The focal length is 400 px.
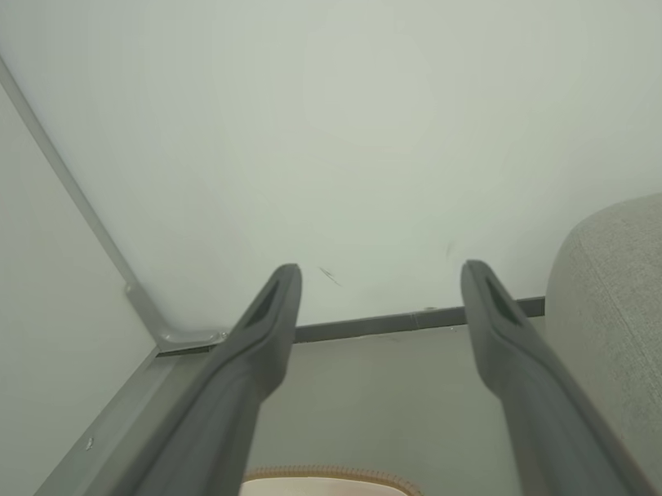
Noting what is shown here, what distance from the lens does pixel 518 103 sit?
0.63 m

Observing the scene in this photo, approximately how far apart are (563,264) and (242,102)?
23.42 inches

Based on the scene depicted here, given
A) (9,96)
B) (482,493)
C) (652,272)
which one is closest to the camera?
(652,272)

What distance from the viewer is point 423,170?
0.73 meters

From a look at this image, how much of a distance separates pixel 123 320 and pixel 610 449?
1.07 meters

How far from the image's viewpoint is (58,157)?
90.7 cm

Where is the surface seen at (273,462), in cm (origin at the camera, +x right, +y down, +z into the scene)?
(-10.5, 38.9, 72.5)

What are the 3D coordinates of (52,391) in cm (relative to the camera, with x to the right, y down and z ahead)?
(-53.5, 27.8, 79.3)

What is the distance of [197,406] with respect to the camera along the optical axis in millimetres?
73

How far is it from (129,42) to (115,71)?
0.214 feet

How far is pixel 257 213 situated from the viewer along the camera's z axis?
86.1 centimetres

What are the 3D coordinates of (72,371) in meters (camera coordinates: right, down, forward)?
(-0.525, 0.252, 0.839)

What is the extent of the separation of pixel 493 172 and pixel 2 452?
97.3cm

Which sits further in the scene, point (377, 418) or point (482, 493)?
point (377, 418)

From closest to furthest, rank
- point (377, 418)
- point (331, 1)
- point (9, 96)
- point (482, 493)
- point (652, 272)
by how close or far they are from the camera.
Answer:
1. point (652, 272)
2. point (482, 493)
3. point (331, 1)
4. point (377, 418)
5. point (9, 96)

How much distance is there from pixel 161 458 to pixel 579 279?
444mm

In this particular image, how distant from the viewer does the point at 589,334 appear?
35.6 cm

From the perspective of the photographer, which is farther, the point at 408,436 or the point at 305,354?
the point at 305,354

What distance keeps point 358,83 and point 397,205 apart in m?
0.23

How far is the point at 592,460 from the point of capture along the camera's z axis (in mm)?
58

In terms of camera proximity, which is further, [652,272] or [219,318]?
[219,318]

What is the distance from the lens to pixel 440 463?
61.5 centimetres

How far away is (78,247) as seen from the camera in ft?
2.99
